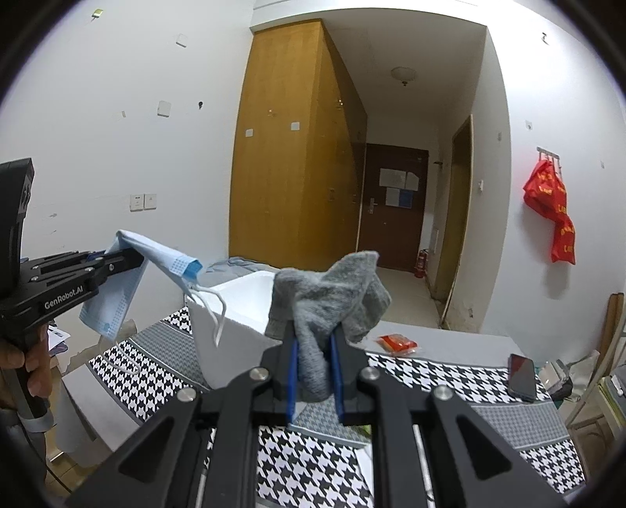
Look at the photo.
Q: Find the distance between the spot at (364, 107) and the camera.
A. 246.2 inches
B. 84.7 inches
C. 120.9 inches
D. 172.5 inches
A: C. 120.9 inches
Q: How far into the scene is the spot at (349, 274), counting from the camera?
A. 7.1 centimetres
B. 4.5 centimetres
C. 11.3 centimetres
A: C. 11.3 centimetres
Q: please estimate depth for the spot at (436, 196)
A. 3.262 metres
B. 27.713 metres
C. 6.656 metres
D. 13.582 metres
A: A. 3.262 metres
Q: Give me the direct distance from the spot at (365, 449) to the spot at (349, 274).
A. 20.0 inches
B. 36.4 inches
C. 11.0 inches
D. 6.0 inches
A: C. 11.0 inches
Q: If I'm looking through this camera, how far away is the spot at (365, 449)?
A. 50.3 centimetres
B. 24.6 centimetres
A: B. 24.6 centimetres
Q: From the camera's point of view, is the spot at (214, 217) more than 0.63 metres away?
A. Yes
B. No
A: A. Yes
